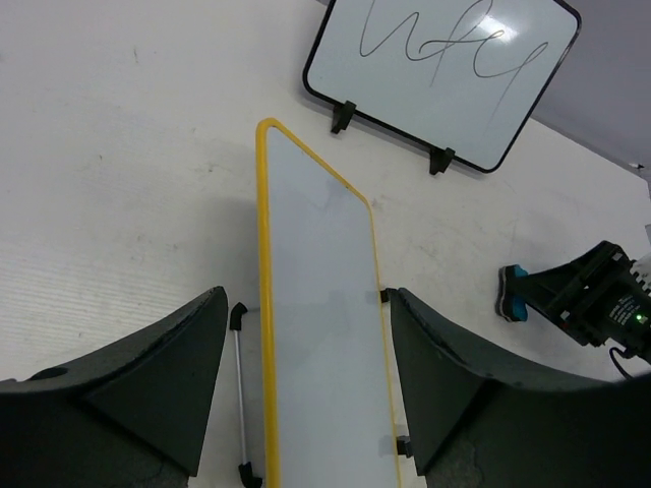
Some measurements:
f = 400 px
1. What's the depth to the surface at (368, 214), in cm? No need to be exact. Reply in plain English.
Its depth is about 43 cm.
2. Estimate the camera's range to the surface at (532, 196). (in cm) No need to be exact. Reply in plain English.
I'd say 61 cm.
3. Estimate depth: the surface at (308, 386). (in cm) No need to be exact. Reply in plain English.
I'd estimate 25 cm.
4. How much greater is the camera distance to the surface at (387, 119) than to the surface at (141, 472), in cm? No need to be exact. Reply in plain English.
My estimate is 40 cm.
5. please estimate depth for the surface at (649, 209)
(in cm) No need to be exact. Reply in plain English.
The camera is 76 cm from the surface at (649, 209).
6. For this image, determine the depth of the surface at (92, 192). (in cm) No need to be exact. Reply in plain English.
The surface at (92, 192) sits about 34 cm away.
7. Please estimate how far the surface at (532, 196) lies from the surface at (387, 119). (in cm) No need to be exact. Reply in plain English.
Around 29 cm, point to point.
